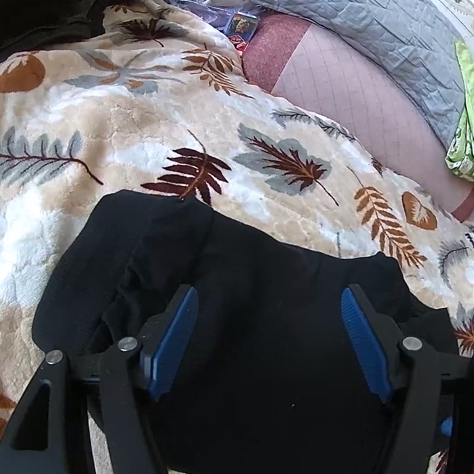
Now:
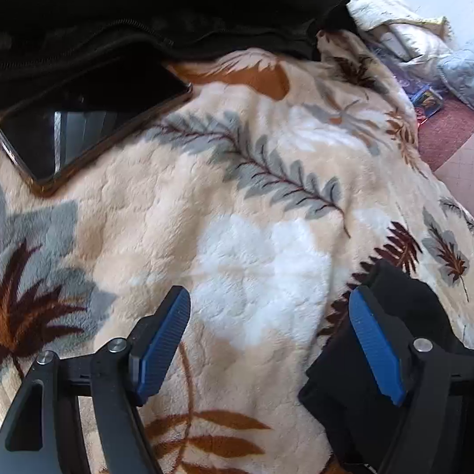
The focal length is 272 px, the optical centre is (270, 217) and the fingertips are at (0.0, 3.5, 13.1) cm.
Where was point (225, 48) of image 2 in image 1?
out of view
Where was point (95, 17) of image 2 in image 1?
out of view
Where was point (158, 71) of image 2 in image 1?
out of view
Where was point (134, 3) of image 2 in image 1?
out of view
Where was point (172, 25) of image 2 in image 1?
out of view
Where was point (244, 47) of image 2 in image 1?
[5, 58]
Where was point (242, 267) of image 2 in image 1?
out of view
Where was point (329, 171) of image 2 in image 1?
[71, 129]
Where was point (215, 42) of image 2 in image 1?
out of view
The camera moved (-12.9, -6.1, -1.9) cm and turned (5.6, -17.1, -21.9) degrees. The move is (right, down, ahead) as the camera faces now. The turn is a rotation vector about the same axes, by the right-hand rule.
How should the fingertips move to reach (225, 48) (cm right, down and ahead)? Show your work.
In image 1: out of view, so can't triangulate
Depth ≈ 24.9 cm
Right of the camera ≈ -4.7 cm
Down from the camera ≈ -18.3 cm
From the fingertips = (right, down, depth) - fingertips = (-4.7, -18.3, 24.9) - (0.0, 3.5, 13.1) = (-4.7, -21.8, 11.8) cm
Between the fingers? no
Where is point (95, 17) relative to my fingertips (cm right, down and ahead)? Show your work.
In image 1: out of view, so can't triangulate
Depth ≈ 14.8 cm
Right of the camera ≈ -15.0 cm
Down from the camera ≈ -17.3 cm
From the fingertips = (right, down, depth) - fingertips = (-15.0, -17.3, 14.8) - (0.0, 3.5, 13.1) = (-15.0, -20.8, 1.7) cm
Between the fingers? no
